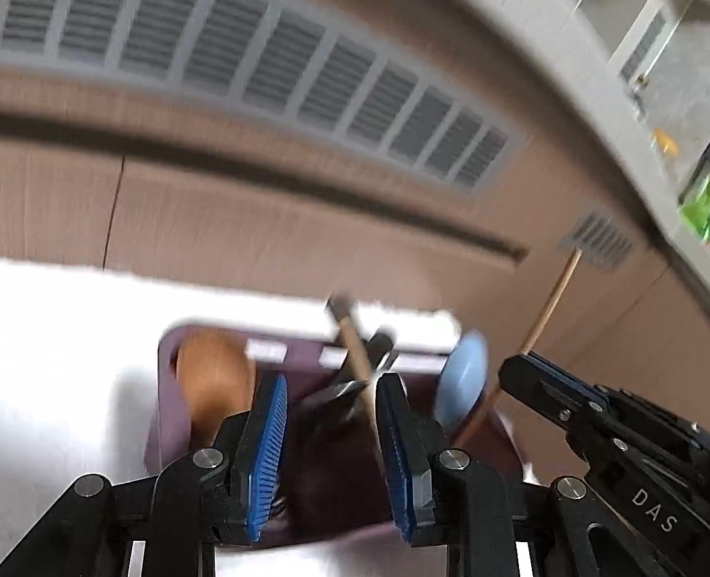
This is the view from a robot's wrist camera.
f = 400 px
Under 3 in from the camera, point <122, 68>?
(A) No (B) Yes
(A)
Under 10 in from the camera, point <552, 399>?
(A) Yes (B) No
(A)
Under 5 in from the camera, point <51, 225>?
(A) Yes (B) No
(B)
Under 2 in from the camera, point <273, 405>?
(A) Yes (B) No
(B)
